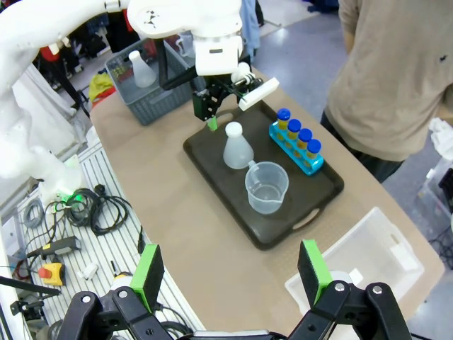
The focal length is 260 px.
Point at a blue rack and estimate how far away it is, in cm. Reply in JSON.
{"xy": [315, 163], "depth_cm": 62.4}
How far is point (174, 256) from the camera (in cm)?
62.5
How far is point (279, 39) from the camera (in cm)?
232.0
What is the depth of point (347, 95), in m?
0.67
